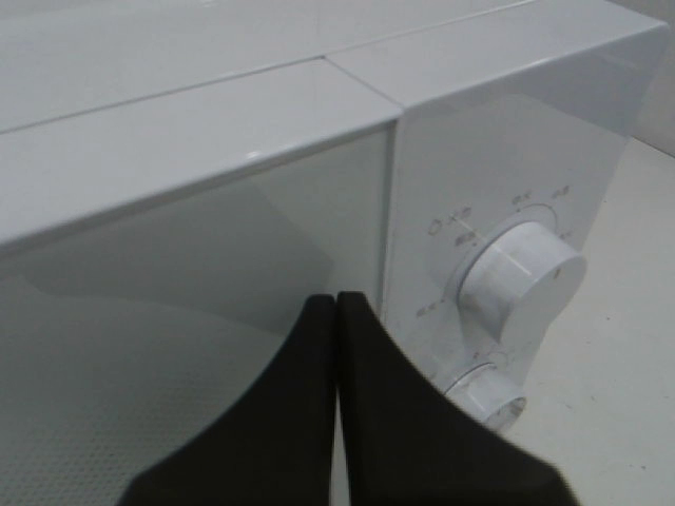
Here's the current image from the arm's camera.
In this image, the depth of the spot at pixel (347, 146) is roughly 10.4 cm.
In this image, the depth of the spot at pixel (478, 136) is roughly 12.9 cm.
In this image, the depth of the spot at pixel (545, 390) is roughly 37.5 cm.
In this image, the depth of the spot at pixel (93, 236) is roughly 8.5 cm.
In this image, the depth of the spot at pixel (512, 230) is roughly 16.4 cm.
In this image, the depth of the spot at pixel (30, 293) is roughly 8.4 cm.
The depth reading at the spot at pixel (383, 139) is 10.9 cm.
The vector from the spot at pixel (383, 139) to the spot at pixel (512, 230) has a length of 7.4 cm.
